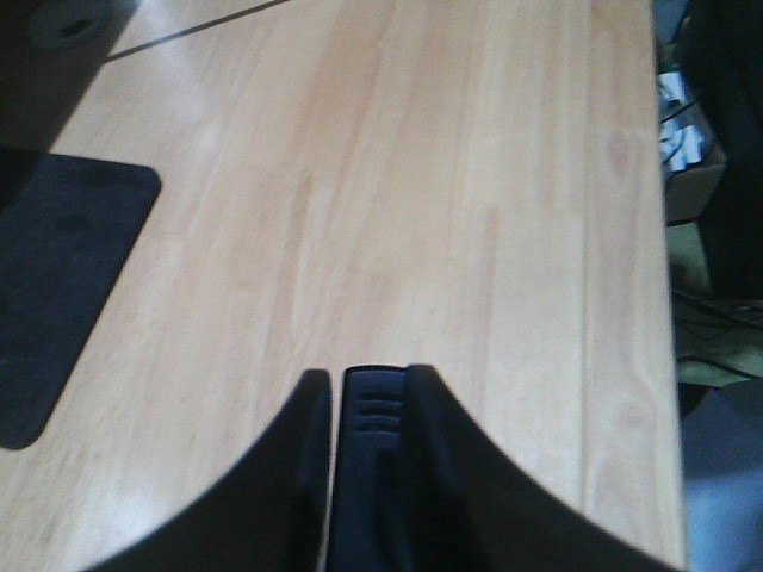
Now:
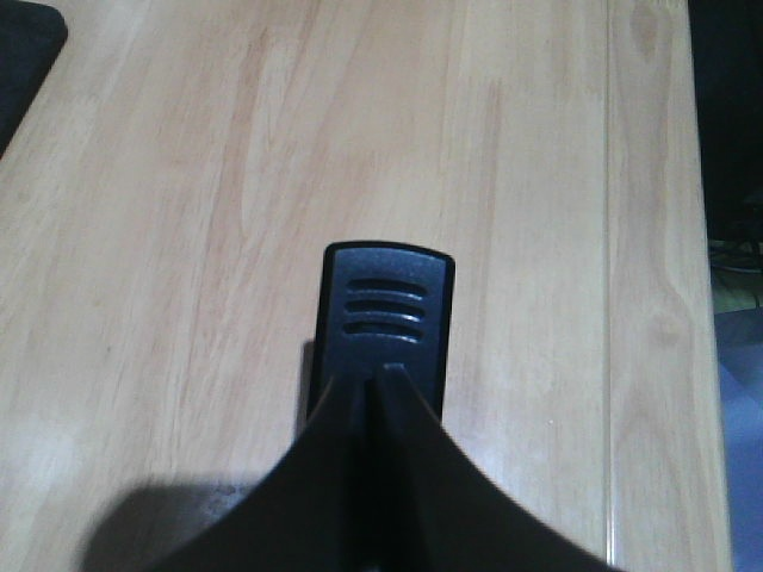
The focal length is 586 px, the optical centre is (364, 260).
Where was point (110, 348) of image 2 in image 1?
[195, 434]
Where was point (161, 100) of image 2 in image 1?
[231, 236]
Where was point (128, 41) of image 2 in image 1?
[206, 189]
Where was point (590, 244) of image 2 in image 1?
[571, 342]
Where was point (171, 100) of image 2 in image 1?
[238, 235]
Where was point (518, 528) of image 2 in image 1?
on the gripper
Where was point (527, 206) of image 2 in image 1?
[518, 311]
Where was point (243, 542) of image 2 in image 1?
on the gripper
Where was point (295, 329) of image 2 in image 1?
hidden
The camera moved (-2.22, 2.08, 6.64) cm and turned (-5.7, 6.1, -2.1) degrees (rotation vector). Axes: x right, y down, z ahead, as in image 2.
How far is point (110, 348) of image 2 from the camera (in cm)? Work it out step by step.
Same point in image 1: (195, 434)
Lens distortion: small
With the camera's turn undone = (195, 434) rotated by (5.7, -6.1, 2.1) degrees = (125, 370)
Shift in y = 370 - 348 = 22 px
Pixels from centre = 370 - 260 = 110 px
Depth = (focal length * move down - pixels from centre * move ahead) / shift = (586 * 2.08 - 110 * 6.64) / 22 = (1218.88 - 730.4) / 22 = 488.48 / 22 = 22.2 cm
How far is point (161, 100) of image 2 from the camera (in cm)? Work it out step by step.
Same point in image 1: (231, 236)
Lens distortion: small
With the camera's turn undone = (231, 236) rotated by (5.7, -6.1, 2.1) degrees = (164, 169)
Shift in y = 169 - 100 = 69 px
Pixels from centre = 169 - 260 = -91 px
Depth = (focal length * move down - pixels from centre * move ahead) / shift = (586 * 2.08 - (-91) * 6.64) / 69 = (1218.88 - (-604.24)) / 69 = 1823.12 / 69 = 26.4 cm
